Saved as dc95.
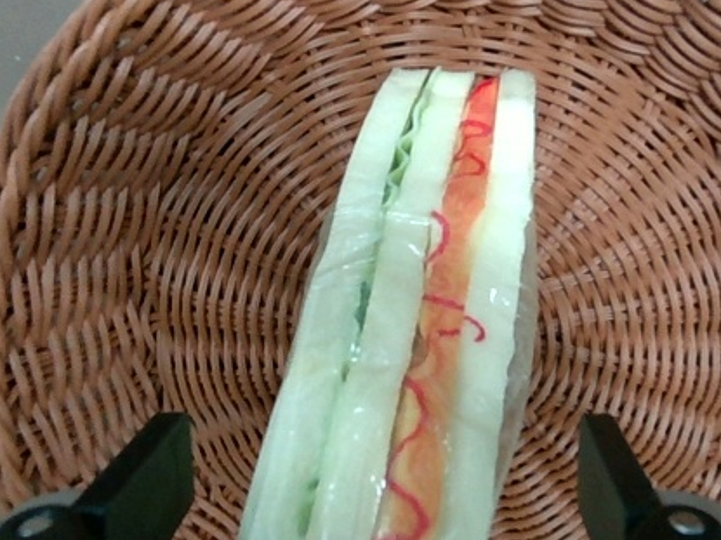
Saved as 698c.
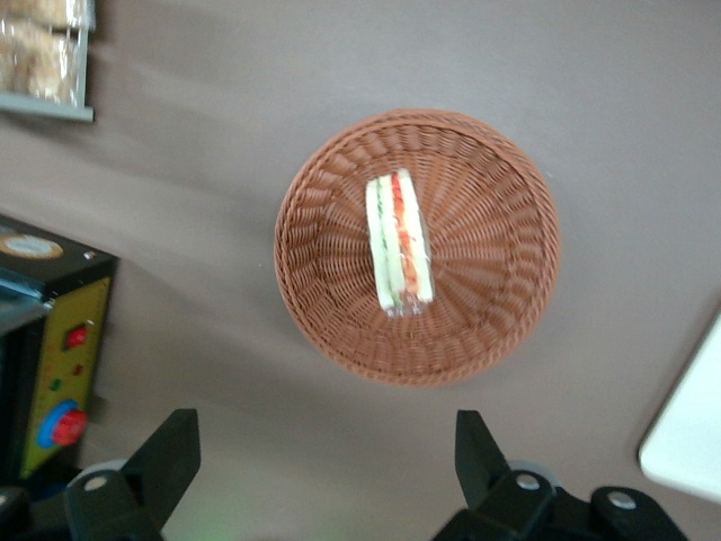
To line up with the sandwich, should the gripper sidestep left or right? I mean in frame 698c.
Right.
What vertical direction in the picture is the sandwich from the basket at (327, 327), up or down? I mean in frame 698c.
Up.
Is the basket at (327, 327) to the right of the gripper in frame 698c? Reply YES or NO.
NO.
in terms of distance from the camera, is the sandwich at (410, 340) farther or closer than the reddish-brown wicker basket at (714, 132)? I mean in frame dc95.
Closer.
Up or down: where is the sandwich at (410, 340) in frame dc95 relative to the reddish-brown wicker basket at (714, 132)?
Down.
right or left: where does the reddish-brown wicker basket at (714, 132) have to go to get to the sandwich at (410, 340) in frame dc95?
Left.
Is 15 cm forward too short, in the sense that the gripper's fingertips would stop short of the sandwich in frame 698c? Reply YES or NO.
YES.
